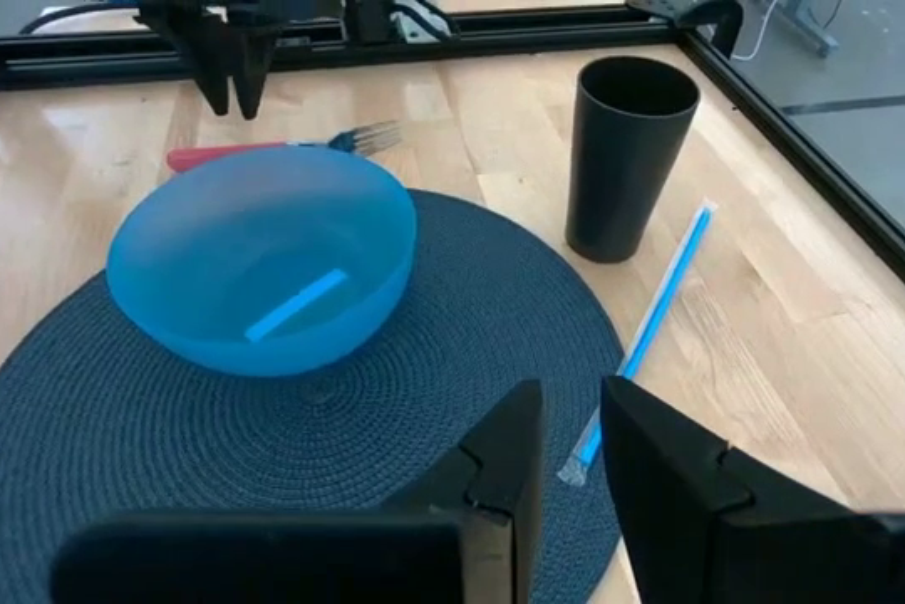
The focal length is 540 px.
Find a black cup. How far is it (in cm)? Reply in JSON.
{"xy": [617, 143], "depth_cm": 33.0}
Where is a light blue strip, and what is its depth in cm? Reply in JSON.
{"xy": [315, 291], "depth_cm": 37.5}
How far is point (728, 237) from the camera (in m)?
0.442
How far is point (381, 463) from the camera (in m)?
0.299
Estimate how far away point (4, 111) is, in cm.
49.1
